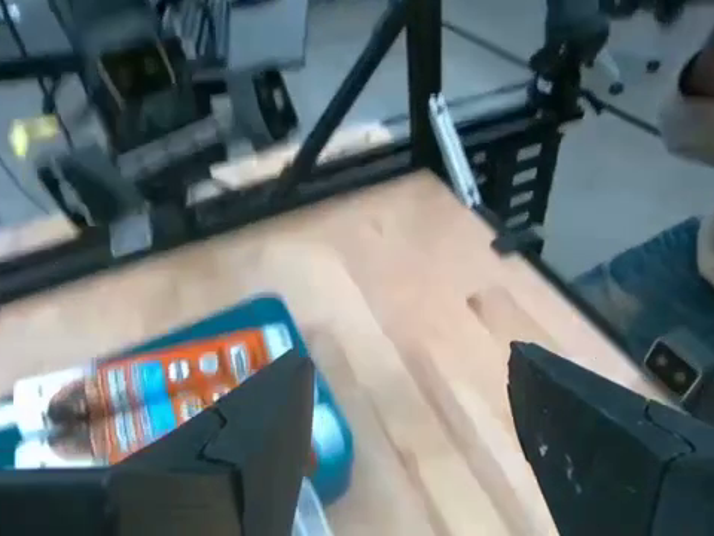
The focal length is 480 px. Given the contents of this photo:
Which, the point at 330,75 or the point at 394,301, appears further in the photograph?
the point at 330,75

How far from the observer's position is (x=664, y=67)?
2.686 m

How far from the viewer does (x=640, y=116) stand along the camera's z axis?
2327 millimetres

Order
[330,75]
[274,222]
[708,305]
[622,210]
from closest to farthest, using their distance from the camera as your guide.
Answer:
[274,222] → [708,305] → [622,210] → [330,75]

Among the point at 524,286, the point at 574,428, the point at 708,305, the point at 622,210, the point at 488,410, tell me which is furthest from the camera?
the point at 622,210

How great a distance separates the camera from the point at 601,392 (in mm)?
76

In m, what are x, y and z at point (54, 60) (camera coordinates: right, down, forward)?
(-0.536, -0.368, 0.856)

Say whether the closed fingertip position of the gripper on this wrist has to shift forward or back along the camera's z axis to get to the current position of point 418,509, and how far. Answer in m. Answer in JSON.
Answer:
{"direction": "forward", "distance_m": 0.252}

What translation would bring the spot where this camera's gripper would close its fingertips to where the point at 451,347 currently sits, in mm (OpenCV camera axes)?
(81, 57, 359)

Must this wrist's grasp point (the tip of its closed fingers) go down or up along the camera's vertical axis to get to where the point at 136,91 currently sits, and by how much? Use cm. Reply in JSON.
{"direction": "up", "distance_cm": 14.3}

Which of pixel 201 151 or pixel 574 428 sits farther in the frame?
pixel 201 151

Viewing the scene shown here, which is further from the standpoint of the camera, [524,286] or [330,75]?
[330,75]

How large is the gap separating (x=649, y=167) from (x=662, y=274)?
4.798 ft

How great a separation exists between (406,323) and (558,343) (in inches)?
5.80

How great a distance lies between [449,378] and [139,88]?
34.4 cm

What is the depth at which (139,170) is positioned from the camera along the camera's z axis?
0.342 metres

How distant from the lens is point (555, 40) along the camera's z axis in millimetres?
675

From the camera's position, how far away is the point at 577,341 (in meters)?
0.457

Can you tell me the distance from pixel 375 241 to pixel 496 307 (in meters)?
0.171

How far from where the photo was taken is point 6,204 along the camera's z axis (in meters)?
2.264

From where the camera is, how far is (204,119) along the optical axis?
13.94 inches

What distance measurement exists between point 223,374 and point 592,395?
35.2cm

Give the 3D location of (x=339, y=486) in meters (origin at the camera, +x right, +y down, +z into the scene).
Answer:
(-0.012, 0.160, 0.350)

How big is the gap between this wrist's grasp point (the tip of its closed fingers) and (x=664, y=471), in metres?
0.058

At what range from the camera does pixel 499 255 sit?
1.821 ft

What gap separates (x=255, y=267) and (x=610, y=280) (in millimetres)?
663

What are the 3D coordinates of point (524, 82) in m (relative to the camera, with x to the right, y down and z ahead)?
(0.921, -1.018, 2.641)
